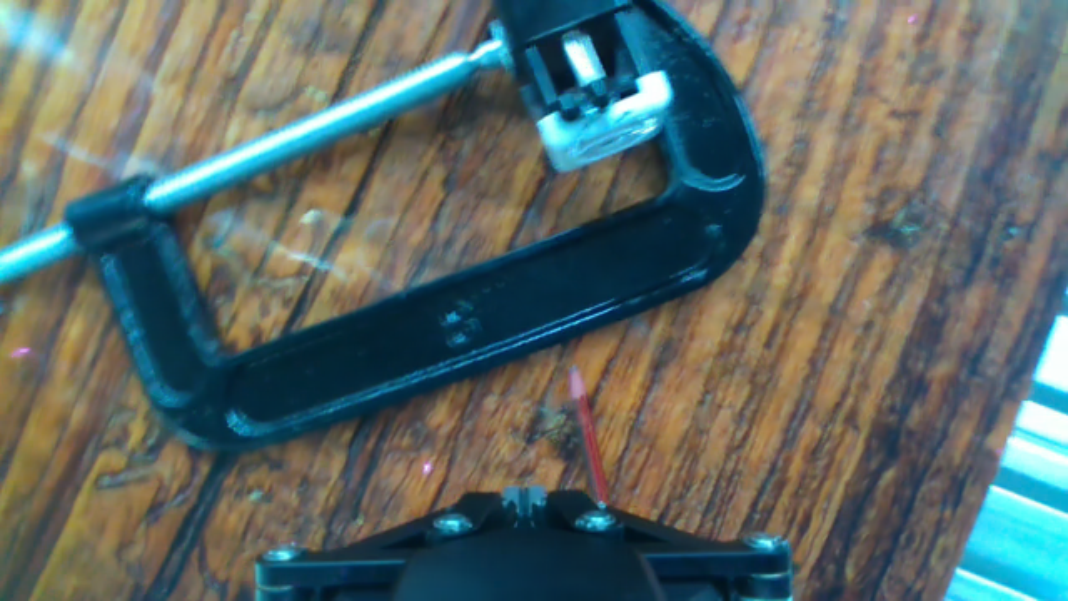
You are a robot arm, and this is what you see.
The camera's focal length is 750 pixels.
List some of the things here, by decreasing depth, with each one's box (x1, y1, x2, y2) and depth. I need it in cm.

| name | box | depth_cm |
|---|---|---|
| thin red stick | [569, 367, 607, 506] | 34.0 |
| black metal C-clamp | [0, 0, 764, 449] | 25.9 |

